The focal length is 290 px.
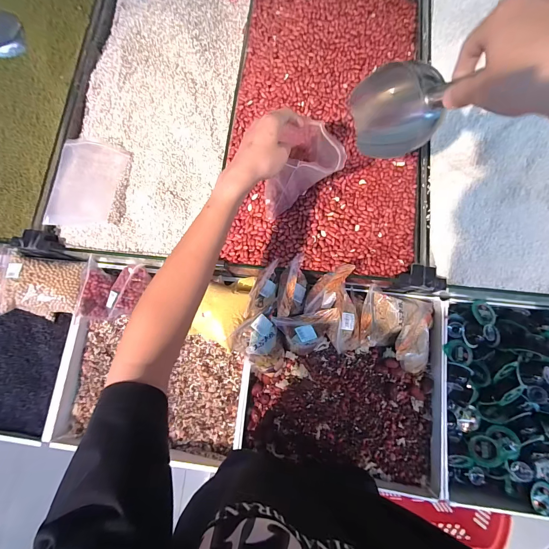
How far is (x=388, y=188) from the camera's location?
1.979 feet

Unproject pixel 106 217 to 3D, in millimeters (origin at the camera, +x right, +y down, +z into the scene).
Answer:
(-362, -122, 629)

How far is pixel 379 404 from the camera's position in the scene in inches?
25.57

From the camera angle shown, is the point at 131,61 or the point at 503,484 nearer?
the point at 503,484

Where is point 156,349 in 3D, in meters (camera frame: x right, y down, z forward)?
(-0.116, 0.074, 0.286)

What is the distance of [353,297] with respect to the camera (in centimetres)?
63.0

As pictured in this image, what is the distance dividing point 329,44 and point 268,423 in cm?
84.5

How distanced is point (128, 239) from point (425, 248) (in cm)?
61.9

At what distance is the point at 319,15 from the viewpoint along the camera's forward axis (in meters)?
0.640

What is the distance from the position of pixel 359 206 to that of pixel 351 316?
8.95 inches

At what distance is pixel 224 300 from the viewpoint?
581 mm

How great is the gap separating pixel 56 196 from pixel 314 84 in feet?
2.023

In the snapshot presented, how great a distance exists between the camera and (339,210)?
0.598 meters

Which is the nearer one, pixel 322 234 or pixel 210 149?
pixel 322 234

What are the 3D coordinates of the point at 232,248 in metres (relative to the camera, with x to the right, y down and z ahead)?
(-0.086, -0.053, 0.603)

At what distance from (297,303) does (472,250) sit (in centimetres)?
35.3

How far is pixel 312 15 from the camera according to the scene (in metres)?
0.643

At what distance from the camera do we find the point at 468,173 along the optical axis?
0.582 meters

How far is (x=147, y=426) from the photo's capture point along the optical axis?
0.250 metres

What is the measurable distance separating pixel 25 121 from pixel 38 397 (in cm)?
65.8

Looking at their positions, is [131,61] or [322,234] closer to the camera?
[322,234]
